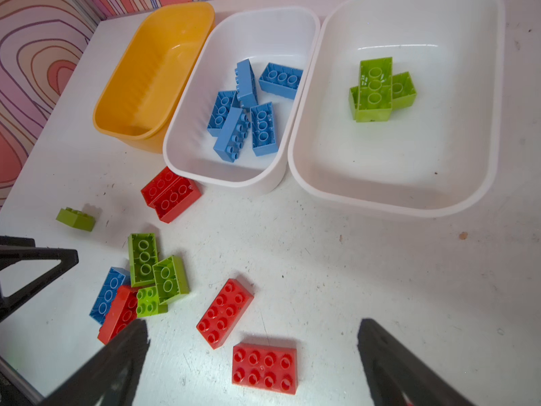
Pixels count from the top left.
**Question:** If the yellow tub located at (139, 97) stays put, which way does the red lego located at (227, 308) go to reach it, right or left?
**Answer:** Left

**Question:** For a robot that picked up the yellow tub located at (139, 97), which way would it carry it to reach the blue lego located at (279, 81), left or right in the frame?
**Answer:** Right

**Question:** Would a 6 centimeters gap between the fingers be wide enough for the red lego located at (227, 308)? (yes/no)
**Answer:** Yes

